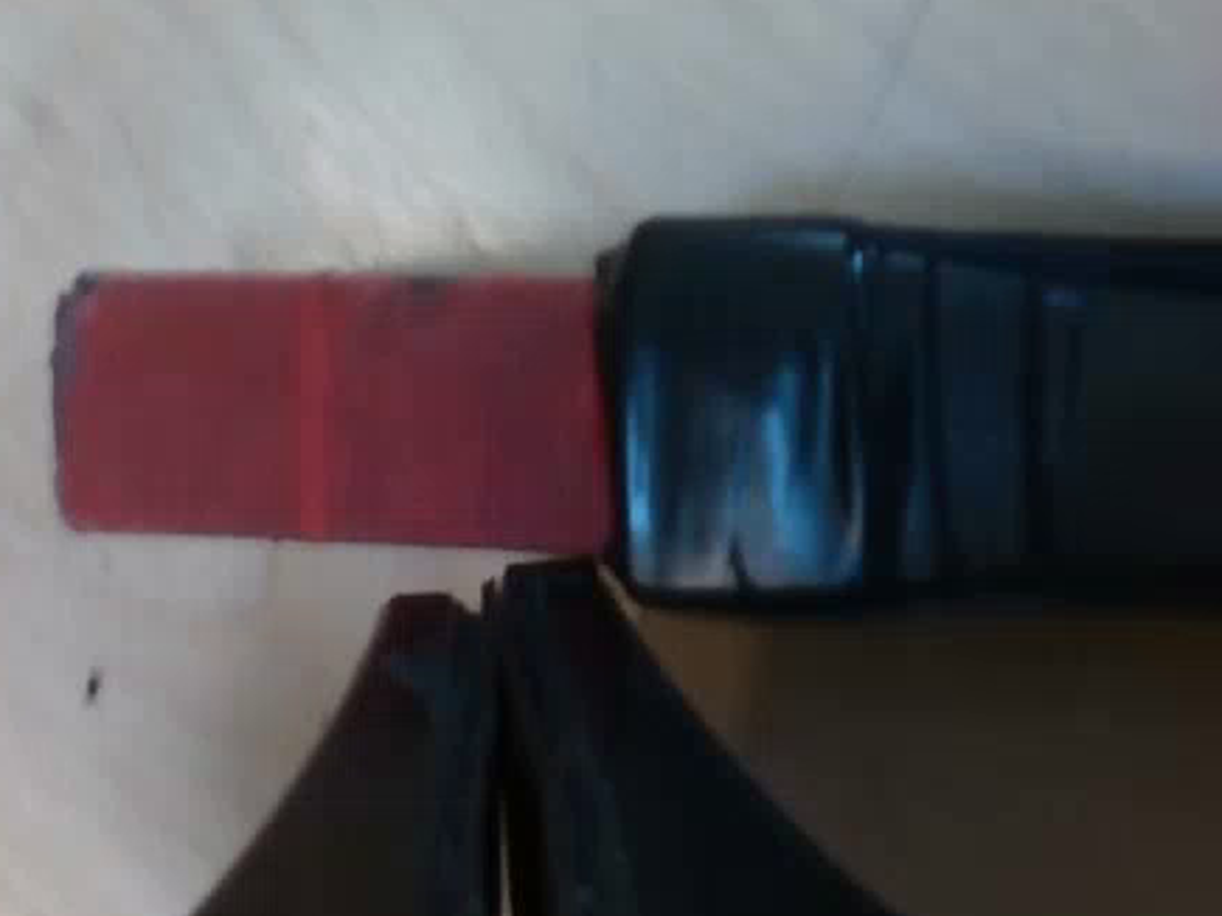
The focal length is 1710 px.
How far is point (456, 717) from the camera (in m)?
0.090
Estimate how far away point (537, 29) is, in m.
0.142
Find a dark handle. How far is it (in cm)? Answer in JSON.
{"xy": [866, 411], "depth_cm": 10.8}
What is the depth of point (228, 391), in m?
0.130
